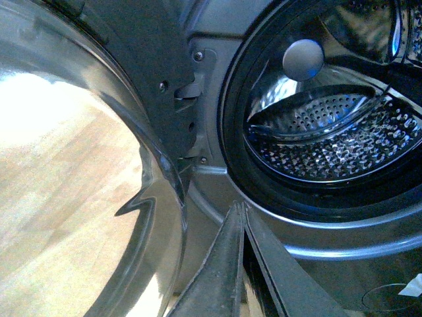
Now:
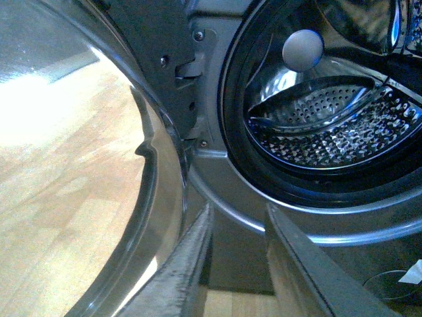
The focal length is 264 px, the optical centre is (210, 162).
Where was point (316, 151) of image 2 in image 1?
[316, 160]
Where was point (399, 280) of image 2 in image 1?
[399, 293]
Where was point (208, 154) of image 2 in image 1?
[208, 170]
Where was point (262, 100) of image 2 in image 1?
[263, 107]
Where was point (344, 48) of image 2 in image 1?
[344, 57]
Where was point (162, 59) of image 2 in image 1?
[161, 84]
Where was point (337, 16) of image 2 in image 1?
[337, 26]
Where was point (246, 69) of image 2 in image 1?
[246, 89]
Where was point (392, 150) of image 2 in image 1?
[394, 163]
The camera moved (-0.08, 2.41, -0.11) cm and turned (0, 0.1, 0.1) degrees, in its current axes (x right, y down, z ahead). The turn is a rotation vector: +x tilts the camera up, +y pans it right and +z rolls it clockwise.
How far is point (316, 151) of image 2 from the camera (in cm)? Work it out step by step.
Match in image 1: (316, 160)
Lens distortion: small
With the camera's turn undone = (316, 160) rotated by (0, -0.1, -0.1) degrees = (315, 160)
Disparity in y = 160 - 151 = 9 px, too small to triangulate
Depth ≈ 71.1 cm
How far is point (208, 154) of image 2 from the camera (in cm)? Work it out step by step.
Match in image 1: (208, 170)
Lens distortion: small
With the camera's turn undone = (208, 170) rotated by (0, -0.1, -0.1) degrees = (208, 170)
Disparity in y = 170 - 154 = 16 px
Pixels from centre = 170 - 162 = 8 px
Depth = (focal length · move down - pixels from centre · move ahead) / disparity = (264 · 2.41 - 8 · (-0.11)) / 16 = (636.24 - (-0.88)) / 16 = 637.12 / 16 = 39.8 cm
